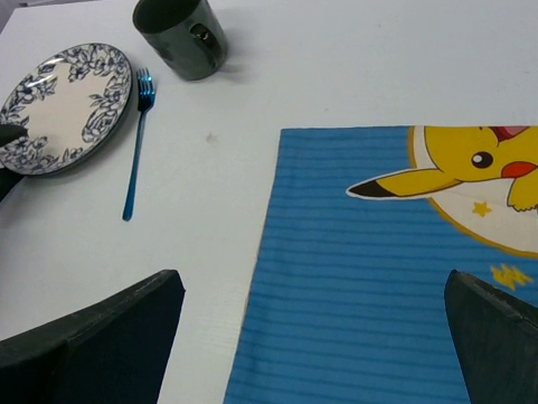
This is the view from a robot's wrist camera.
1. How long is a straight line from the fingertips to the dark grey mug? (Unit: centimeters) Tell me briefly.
About 43.8 cm.
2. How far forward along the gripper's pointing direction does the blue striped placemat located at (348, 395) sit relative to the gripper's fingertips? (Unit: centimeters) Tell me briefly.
Roughly 4.4 cm ahead of the tips.
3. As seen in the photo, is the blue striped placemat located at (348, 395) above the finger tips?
No.
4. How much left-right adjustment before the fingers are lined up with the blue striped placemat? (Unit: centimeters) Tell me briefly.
3.1 cm right.
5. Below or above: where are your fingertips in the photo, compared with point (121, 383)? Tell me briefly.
In the photo, the fingertips are above point (121, 383).
